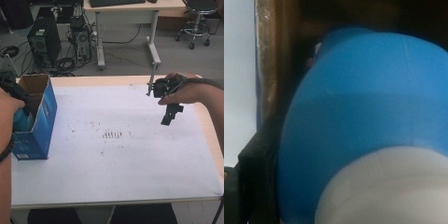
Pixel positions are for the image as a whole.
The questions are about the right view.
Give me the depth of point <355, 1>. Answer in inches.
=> The camera is 9 inches from point <355, 1>.
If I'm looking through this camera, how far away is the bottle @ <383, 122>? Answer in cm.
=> About 7 centimeters.
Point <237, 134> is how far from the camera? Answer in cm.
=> Approximately 27 centimeters.
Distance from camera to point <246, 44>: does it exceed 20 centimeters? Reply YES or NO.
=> YES.
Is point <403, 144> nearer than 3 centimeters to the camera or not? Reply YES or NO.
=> NO.
